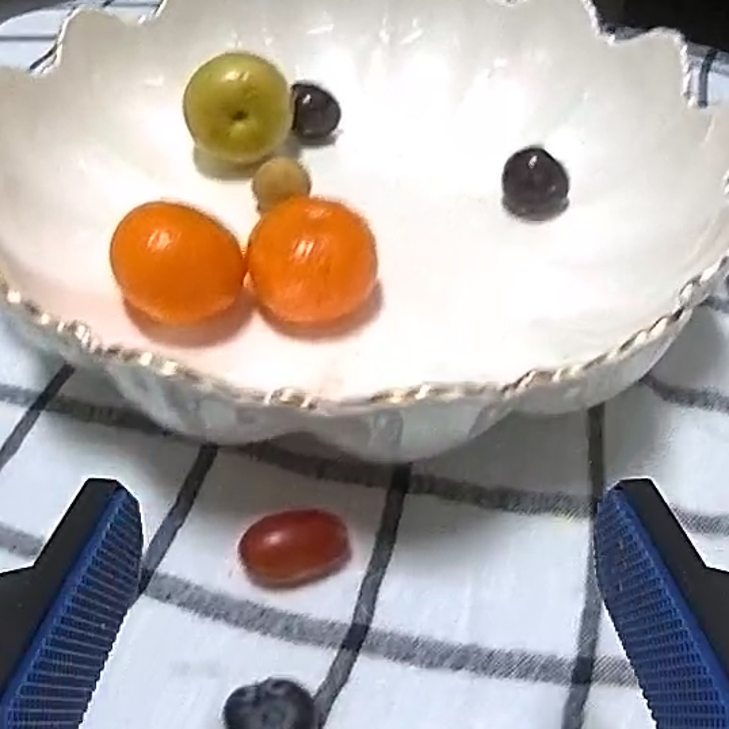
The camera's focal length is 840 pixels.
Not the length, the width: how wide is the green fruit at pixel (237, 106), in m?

0.045 m wide.

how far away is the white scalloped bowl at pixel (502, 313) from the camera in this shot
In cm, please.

Around 29.2 cm.

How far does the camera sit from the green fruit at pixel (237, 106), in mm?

I'd estimate 335 mm.

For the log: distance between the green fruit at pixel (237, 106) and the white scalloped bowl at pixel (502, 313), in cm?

13.7 cm

